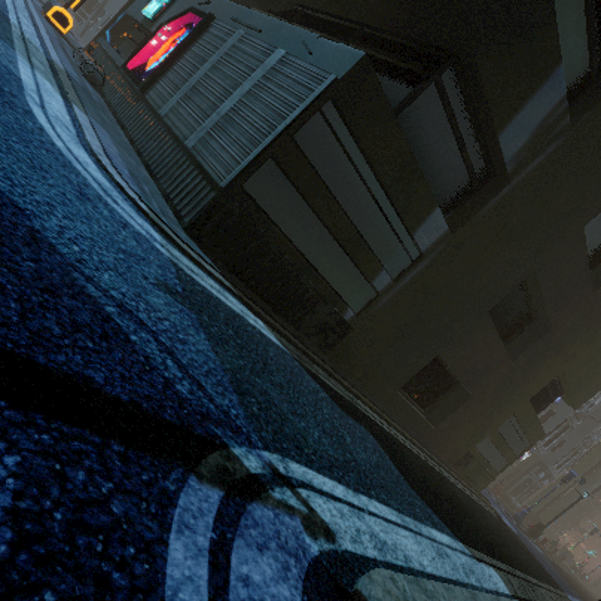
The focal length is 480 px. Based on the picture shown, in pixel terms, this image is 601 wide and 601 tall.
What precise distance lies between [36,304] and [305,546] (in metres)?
1.84

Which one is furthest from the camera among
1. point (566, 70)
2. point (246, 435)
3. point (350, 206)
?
point (566, 70)

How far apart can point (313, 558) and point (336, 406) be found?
13.5 feet

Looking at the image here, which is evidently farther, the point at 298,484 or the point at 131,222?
the point at 131,222

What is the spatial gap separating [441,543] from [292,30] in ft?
27.1

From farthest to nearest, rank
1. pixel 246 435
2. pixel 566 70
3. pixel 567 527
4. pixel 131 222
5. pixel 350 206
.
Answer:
pixel 567 527 → pixel 566 70 → pixel 350 206 → pixel 131 222 → pixel 246 435

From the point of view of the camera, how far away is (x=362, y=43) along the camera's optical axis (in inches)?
385

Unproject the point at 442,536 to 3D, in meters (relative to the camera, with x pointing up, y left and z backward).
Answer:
(-3.00, -1.81, -5.62)

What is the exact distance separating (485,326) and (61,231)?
1077 centimetres

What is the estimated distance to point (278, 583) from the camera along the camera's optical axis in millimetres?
1982

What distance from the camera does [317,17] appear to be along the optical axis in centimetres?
1167

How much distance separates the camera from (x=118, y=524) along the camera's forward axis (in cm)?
154

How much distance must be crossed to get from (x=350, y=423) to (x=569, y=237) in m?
8.25

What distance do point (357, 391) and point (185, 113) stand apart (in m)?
6.21

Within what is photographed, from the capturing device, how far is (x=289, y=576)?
6.91 ft

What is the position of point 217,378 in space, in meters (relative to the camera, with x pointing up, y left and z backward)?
(-0.59, 0.60, -3.47)

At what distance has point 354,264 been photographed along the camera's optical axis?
8952mm

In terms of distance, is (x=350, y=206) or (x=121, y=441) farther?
(x=350, y=206)

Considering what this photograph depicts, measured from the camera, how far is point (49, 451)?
1.57 metres

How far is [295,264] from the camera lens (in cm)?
830

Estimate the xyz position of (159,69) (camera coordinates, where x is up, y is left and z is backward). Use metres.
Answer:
(4.76, 2.91, -10.88)

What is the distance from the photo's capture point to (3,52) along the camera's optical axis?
6.60m
